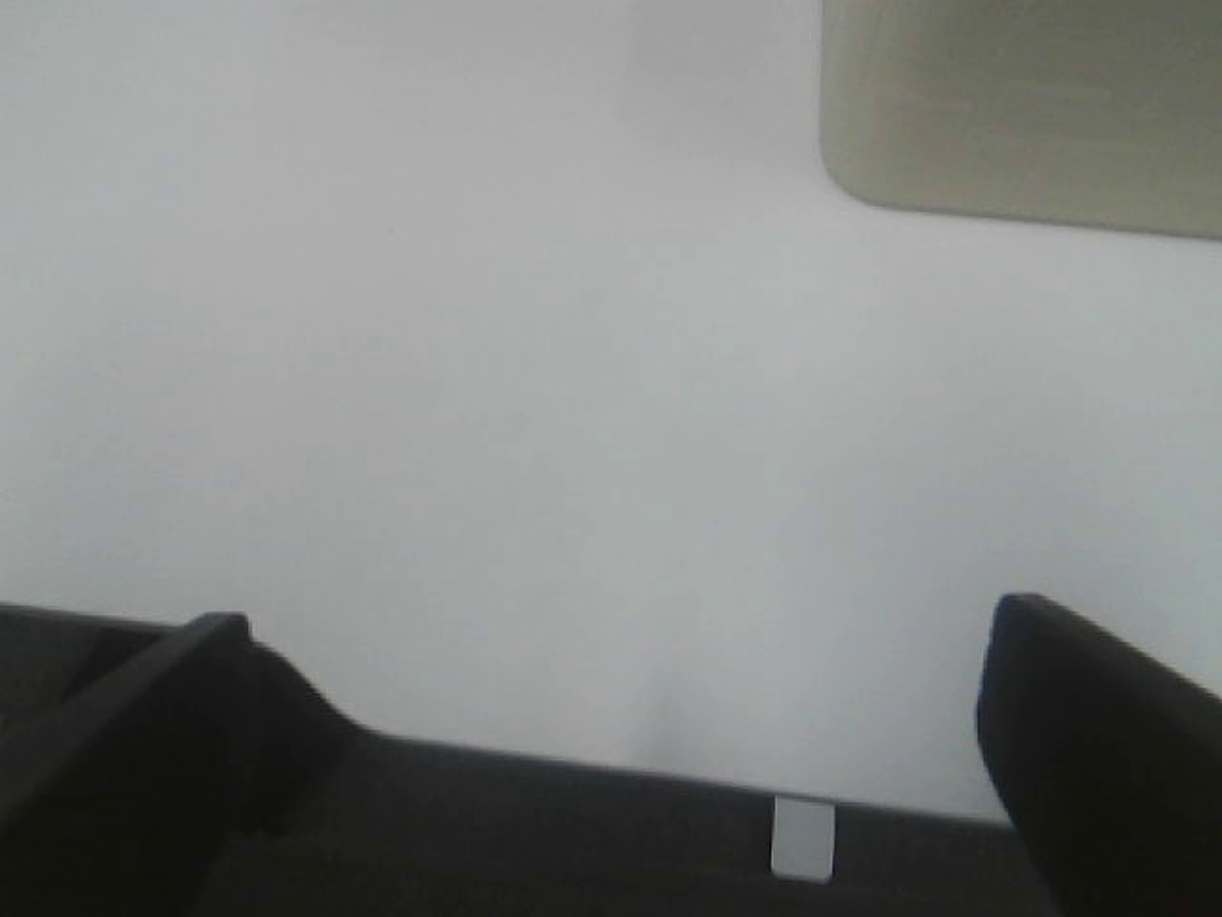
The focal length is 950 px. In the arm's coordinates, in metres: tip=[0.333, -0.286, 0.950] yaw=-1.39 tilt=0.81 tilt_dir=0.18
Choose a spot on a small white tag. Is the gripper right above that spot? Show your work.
Small white tag: pixel (802, 837)
Going straight down, the gripper lands at: (594, 801)
Error right in the image ≈ 0.065 m
Error up in the image ≈ -0.011 m
Image right, in the arm's axes = (cos(yaw), sin(yaw)) = (cos(-1.39), sin(-1.39)) = (0.180, -0.984)
Image up, in the arm's axes = (-sin(yaw), cos(yaw)) = (0.984, 0.180)
Move = error right · image right + error up · image up = 0.065 · (0.180, -0.984) + (-0.011) · (0.984, 0.180) = (0.001, -0.066) m
New position = tip + move = (0.333, -0.286) + (0.001, -0.066) = (0.334, -0.352) m
Distance to move = √(0.001² + (-0.066)²) = 0.066 m
Lined up (within 0.02 m)? 0.066 ≥ 0.02, so no
